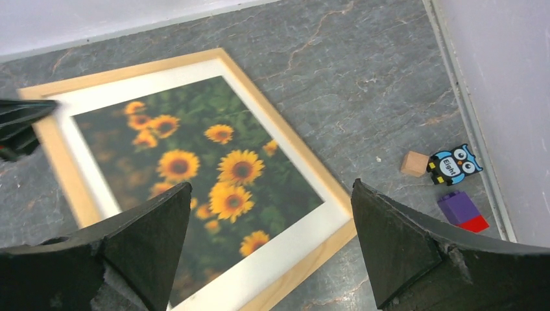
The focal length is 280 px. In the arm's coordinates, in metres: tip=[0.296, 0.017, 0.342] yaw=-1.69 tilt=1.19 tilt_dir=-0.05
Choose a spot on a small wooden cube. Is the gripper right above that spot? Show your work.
Small wooden cube: pixel (414, 163)
Spot straight below the gripper: (306, 224)
Offset right in the picture ≈ 0.170 m
Offset up in the picture ≈ 0.091 m
Picture right, in the arm's axes = (cos(yaw), sin(yaw)) = (cos(-1.69), sin(-1.69)) = (-0.119, -0.993)
Picture up, in the arm's axes = (-sin(yaw), cos(yaw)) = (0.993, -0.119)
Move = offset right * picture right + offset up * picture up = 0.170 * (-0.119, -0.993) + 0.091 * (0.993, -0.119) = (0.070, -0.180) m
New position = tip + move = (0.296, 0.017) + (0.070, -0.180) = (0.366, -0.163) m
Length of the move = sqrt(0.070^2 + (-0.180)^2) = 0.193 m
Lined up (within 0.02 m)? 0.193 >= 0.02, so no
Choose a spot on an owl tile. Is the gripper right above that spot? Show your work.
Owl tile: pixel (454, 165)
Spot straight below the gripper: (306, 224)
Offset right in the picture ≈ 0.232 m
Offset up in the picture ≈ 0.088 m
Picture right, in the arm's axes = (cos(yaw), sin(yaw)) = (cos(-1.69), sin(-1.69)) = (-0.119, -0.993)
Picture up, in the arm's axes = (-sin(yaw), cos(yaw)) = (0.993, -0.119)
Move = offset right * picture right + offset up * picture up = 0.232 * (-0.119, -0.993) + 0.088 * (0.993, -0.119) = (0.060, -0.241) m
New position = tip + move = (0.296, 0.017) + (0.060, -0.241) = (0.356, -0.224) m
Length of the move = sqrt(0.060^2 + (-0.241)^2) = 0.248 m
Lined up (within 0.02 m)? 0.248 >= 0.02, so no
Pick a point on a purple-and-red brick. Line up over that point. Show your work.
Purple-and-red brick: pixel (462, 211)
Spot straight below the gripper: (306, 224)
Offset right in the picture ≈ 0.227 m
Offset up in the picture ≈ 0.016 m
Picture right, in the arm's axes = (cos(yaw), sin(yaw)) = (cos(-1.69), sin(-1.69)) = (-0.119, -0.993)
Picture up, in the arm's axes = (-sin(yaw), cos(yaw)) = (0.993, -0.119)
Move = offset right * picture right + offset up * picture up = 0.227 * (-0.119, -0.993) + 0.016 * (0.993, -0.119) = (-0.011, -0.227) m
New position = tip + move = (0.296, 0.017) + (-0.011, -0.227) = (0.285, -0.210) m
Length of the move = sqrt((-0.011)^2 + (-0.227)^2) = 0.227 m
Lined up already (within 0.02 m)? 0.227 >= 0.02, so no
